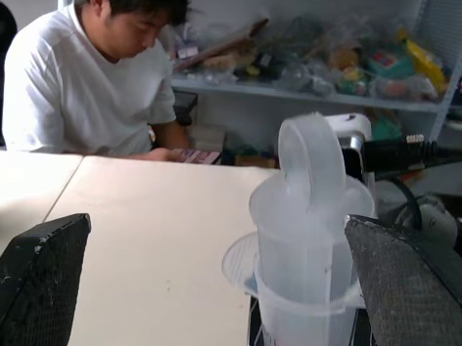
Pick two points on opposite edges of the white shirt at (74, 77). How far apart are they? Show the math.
Physical size ≈ 42.5 cm
Edge pixels: (5, 75), (169, 82)
Size in pixels = sqrt((169 - 5)^2 + (82 - 75)^2) = 164 px
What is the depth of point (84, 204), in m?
0.59
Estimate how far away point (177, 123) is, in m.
1.22
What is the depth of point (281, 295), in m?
0.14
